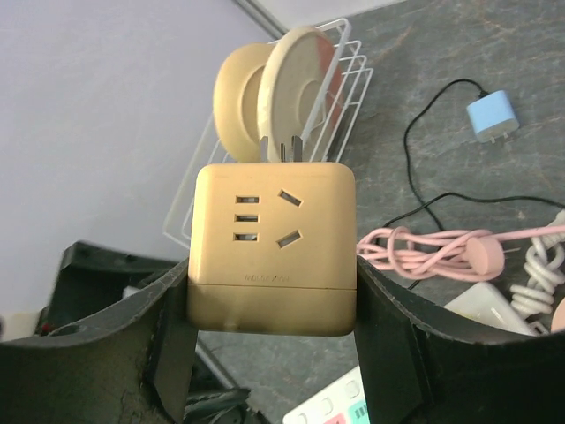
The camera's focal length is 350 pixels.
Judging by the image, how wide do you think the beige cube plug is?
5.6 cm
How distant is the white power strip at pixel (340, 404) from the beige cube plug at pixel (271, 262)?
34.9 cm
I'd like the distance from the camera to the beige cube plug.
11.5 cm
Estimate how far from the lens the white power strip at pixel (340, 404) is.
39.1 cm
